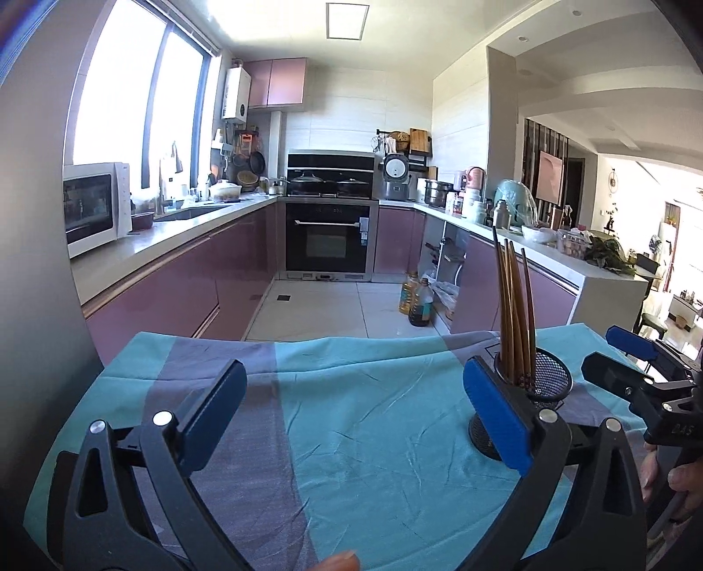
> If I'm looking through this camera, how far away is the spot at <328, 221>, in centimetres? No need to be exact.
233 cm
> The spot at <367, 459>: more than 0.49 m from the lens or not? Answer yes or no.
No
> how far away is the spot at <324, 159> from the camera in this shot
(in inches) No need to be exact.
97 in
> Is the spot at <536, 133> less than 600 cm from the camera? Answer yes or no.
Yes
